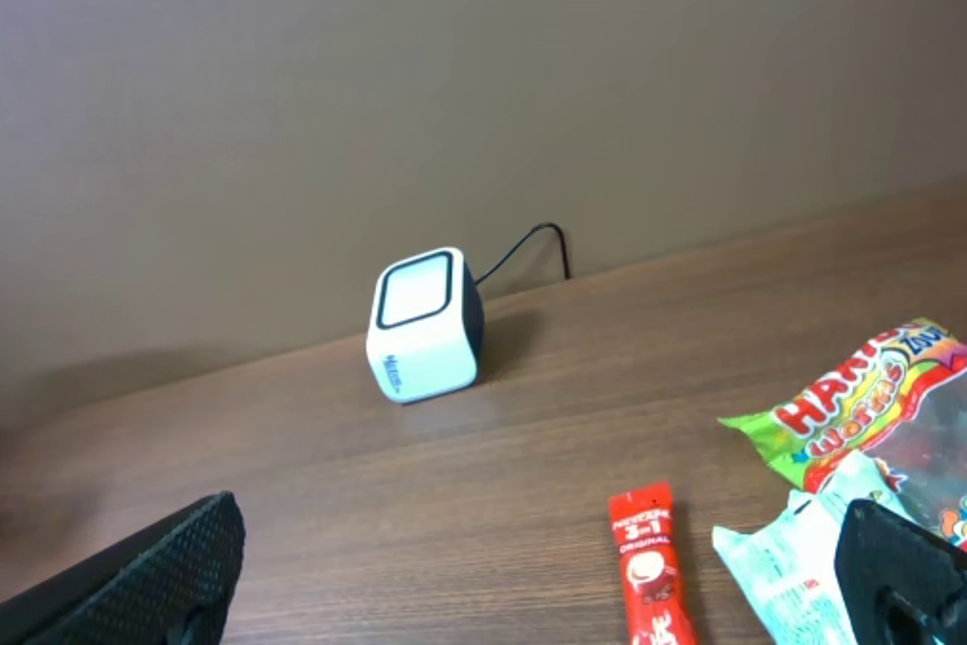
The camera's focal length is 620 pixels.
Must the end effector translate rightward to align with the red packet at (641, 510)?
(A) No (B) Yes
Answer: B
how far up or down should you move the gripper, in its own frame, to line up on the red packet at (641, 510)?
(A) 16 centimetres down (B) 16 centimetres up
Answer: A
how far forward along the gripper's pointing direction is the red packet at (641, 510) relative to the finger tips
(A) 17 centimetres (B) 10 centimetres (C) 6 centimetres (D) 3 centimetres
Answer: A
